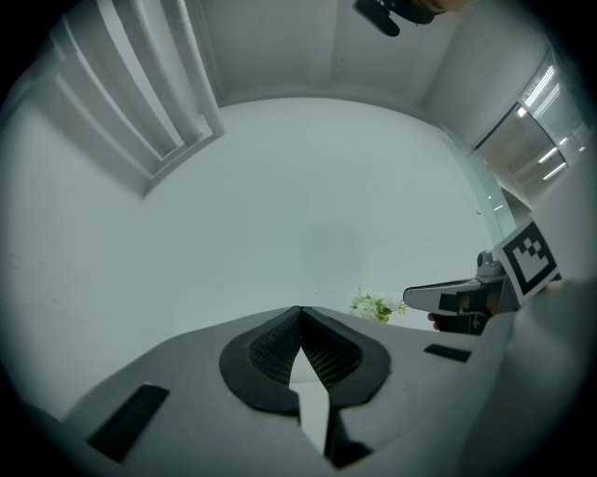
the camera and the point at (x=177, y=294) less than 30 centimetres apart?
no
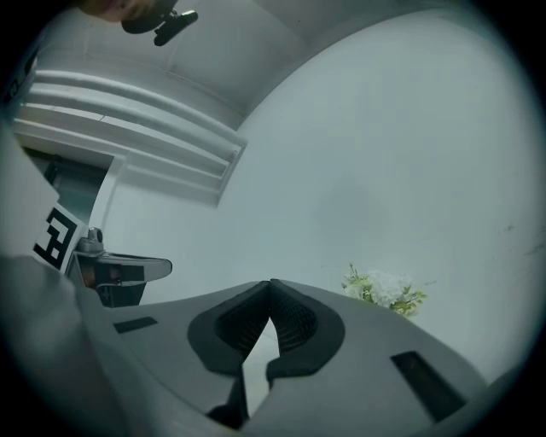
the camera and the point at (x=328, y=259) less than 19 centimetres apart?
no
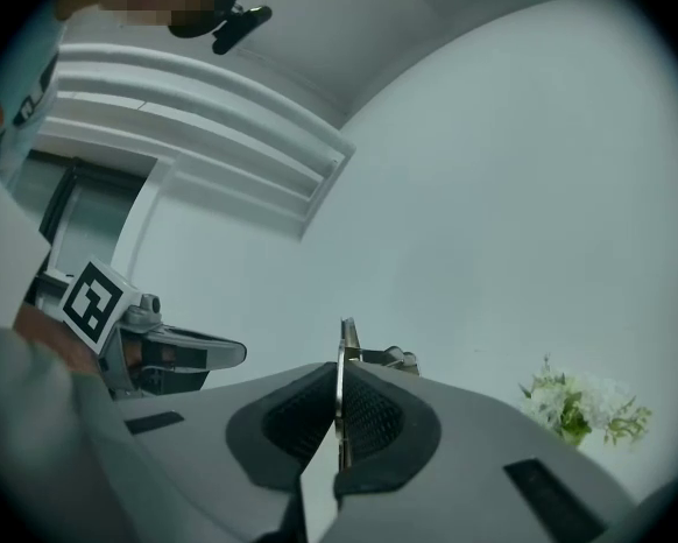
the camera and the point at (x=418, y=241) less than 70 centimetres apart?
yes
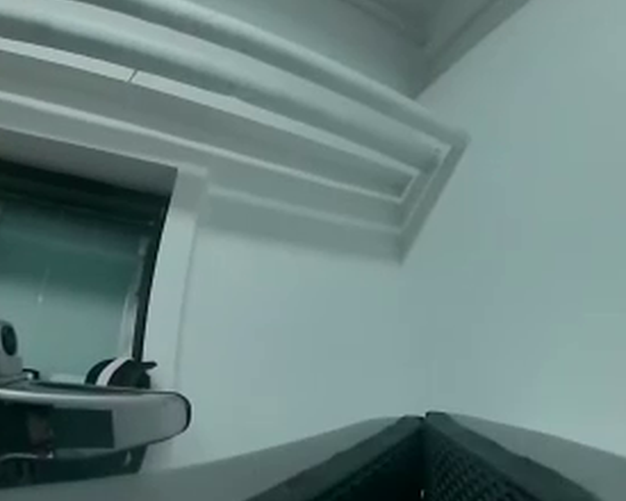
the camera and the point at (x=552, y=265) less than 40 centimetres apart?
no
